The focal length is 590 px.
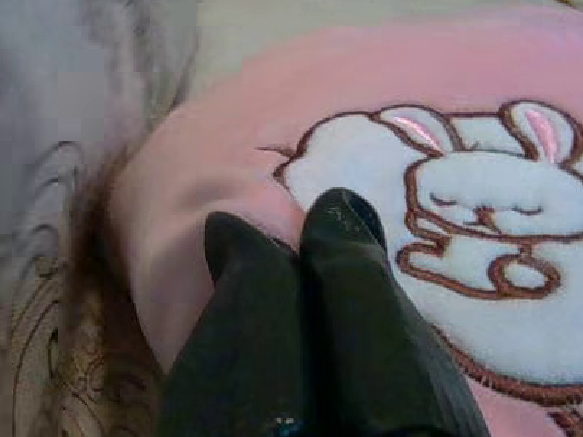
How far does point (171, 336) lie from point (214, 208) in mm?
27

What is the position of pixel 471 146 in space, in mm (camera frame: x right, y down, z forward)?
(46, -19, 155)

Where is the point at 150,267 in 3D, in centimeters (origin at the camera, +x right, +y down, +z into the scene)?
(-2.9, 1.0, 12.1)

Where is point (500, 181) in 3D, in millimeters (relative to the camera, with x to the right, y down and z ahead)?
(50, -9, 146)

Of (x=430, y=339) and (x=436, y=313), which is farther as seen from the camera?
(x=436, y=313)

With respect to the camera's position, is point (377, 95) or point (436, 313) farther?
point (377, 95)

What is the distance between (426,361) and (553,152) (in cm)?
11.2

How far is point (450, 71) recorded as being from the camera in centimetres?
18.2

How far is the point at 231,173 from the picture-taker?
0.443 feet

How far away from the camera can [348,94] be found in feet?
0.55

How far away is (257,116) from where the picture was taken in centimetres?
16.5

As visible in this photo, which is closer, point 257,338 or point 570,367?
point 257,338

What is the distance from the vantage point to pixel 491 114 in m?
0.17

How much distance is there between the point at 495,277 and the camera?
12.5cm

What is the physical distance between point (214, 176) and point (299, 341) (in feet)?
0.25

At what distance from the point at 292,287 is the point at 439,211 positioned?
73 millimetres

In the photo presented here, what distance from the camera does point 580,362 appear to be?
0.11 meters

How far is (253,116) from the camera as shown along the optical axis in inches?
6.53

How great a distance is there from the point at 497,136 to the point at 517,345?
0.07 metres

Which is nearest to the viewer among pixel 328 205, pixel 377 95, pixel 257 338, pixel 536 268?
pixel 257 338

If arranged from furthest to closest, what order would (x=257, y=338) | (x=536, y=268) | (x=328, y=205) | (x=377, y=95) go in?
1. (x=377, y=95)
2. (x=536, y=268)
3. (x=328, y=205)
4. (x=257, y=338)

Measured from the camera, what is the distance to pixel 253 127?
0.16 meters

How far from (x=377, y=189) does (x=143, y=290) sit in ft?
0.19
